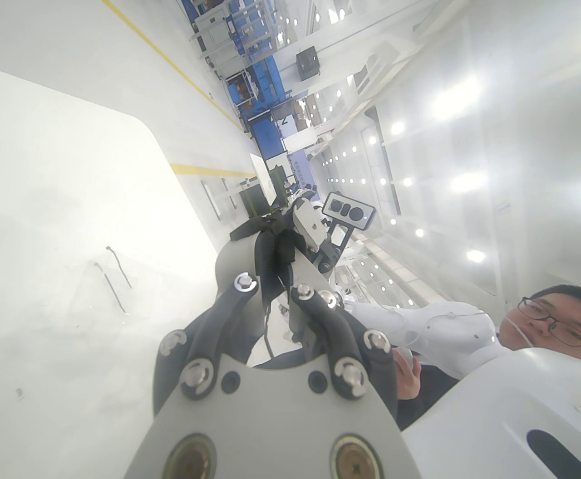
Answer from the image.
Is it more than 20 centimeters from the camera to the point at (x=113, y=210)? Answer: yes
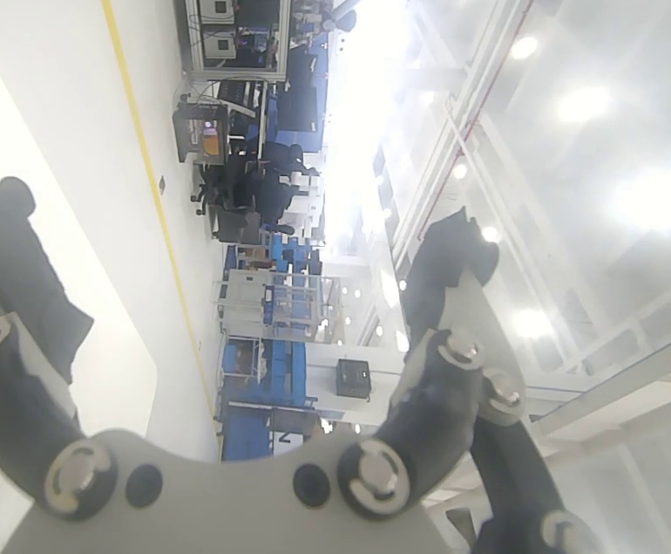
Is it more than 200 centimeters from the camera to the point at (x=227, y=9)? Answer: yes
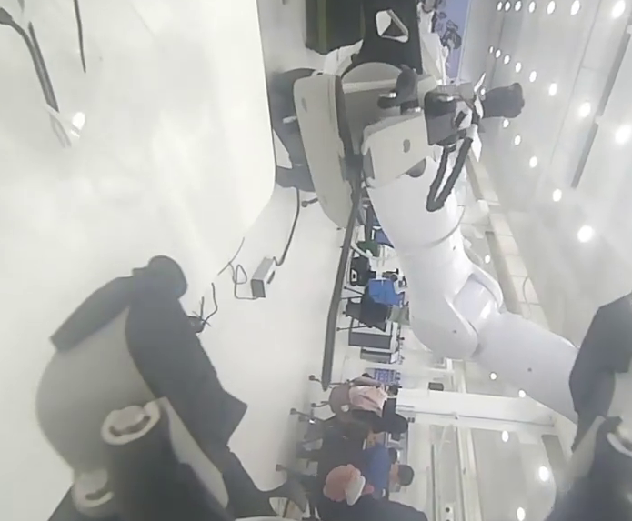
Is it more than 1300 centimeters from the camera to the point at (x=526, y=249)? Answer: no
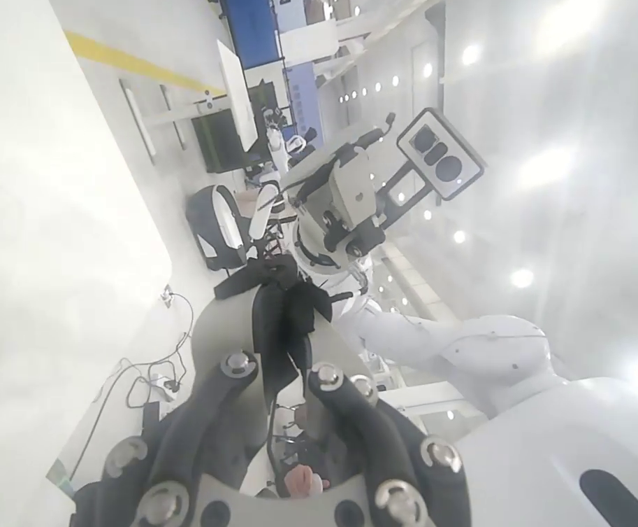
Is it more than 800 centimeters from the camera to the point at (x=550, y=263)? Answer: no
